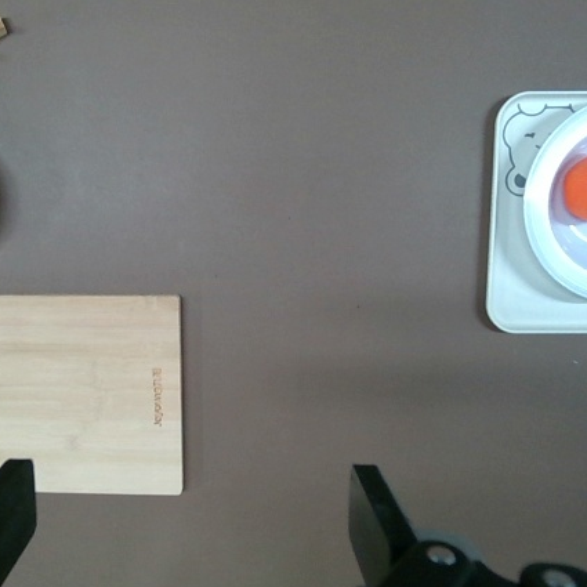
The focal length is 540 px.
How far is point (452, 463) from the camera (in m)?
0.634
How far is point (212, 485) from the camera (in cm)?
64.6
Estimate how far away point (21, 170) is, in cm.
61.2
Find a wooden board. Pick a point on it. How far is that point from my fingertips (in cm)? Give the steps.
Where the fingertips would meet: at (193, 494), depth: about 16.4 cm
Wooden board: at (71, 379), depth: about 62.3 cm
Forward = object depth - fingertip depth = 62.3 - 16.4 = 45.9 cm
Right of the fingertips: about -17.1 cm
Down from the fingertips: about 4.0 cm
Total distance = sqrt(forward^2 + right^2 + down^2) = sqrt(45.9^2 + (-17.1)^2 + 4.0^2) = 49.1 cm
